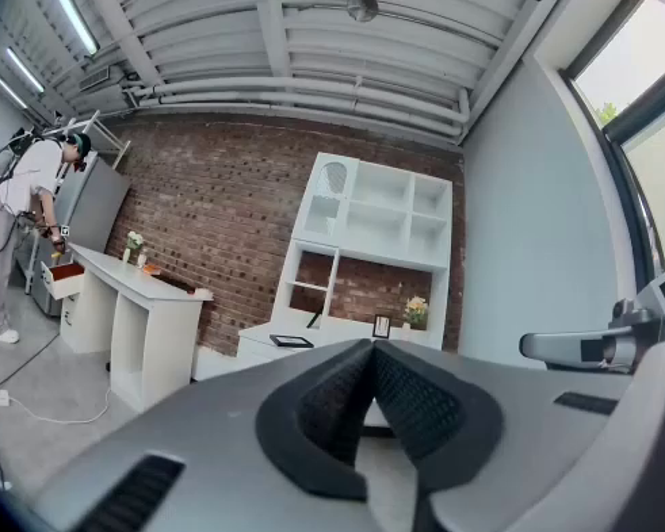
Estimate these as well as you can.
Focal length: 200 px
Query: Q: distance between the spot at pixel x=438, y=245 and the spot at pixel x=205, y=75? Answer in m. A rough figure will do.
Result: 3.0 m.
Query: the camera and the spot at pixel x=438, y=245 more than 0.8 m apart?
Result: Yep.
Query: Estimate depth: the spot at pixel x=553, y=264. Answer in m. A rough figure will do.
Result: 0.7 m.
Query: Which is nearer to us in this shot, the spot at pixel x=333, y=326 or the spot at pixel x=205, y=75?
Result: The spot at pixel x=333, y=326.
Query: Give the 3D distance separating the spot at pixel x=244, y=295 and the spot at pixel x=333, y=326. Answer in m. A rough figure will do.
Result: 0.7 m.
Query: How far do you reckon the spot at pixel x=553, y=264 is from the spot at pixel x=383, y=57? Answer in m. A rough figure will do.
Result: 2.0 m.
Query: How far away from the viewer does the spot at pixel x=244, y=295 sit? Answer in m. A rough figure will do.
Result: 1.5 m.
